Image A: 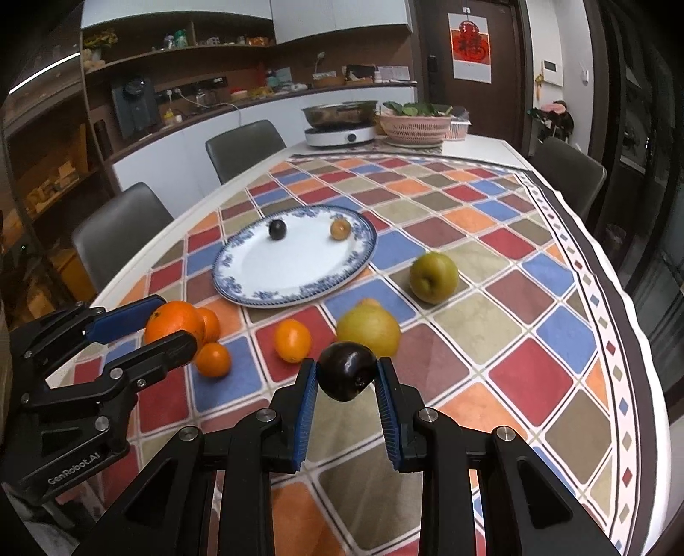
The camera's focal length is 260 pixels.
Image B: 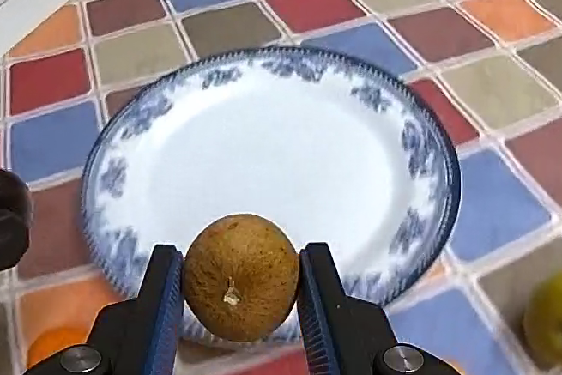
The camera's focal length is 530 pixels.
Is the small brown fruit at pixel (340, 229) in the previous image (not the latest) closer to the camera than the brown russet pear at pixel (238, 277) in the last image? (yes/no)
No.
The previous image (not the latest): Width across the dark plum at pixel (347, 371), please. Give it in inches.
1.1
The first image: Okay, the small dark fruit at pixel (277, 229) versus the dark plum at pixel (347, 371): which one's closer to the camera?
dark plum
